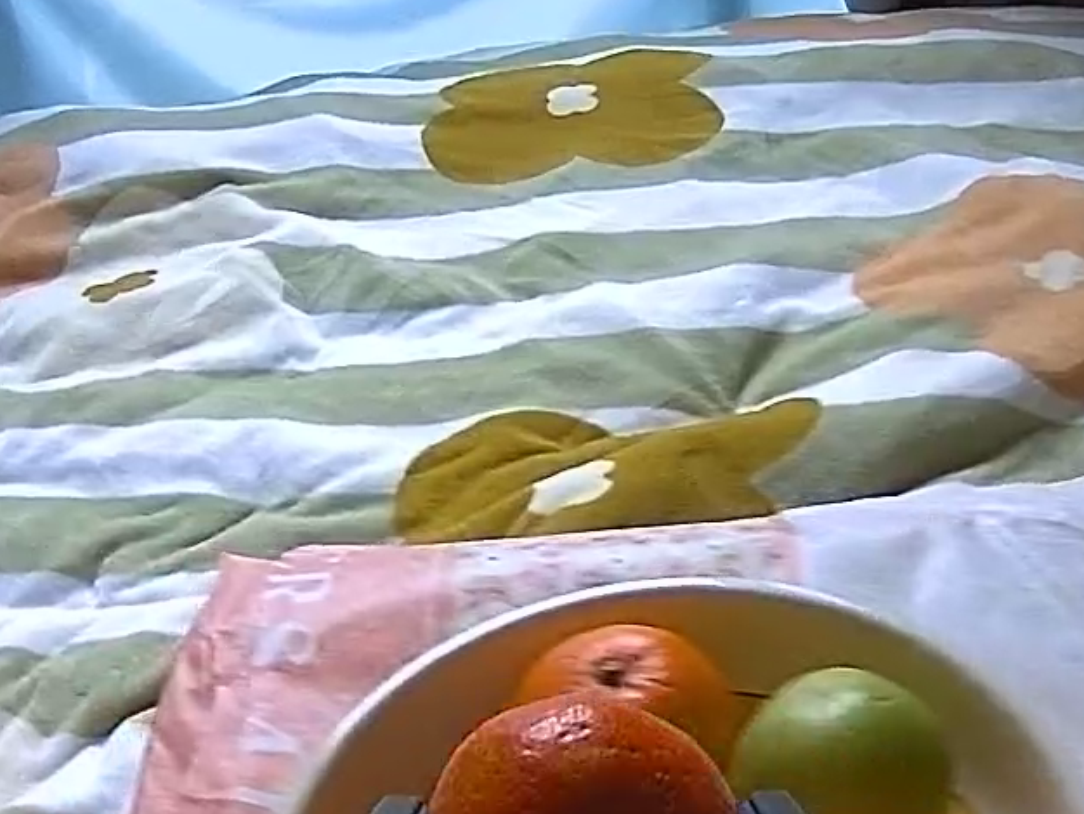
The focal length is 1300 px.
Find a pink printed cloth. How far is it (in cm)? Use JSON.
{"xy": [304, 646], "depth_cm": 38.5}
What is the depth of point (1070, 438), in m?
0.750
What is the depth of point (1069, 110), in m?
1.077
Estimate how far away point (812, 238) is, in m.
0.935
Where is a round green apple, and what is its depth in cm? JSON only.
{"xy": [838, 754], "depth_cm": 28.6}
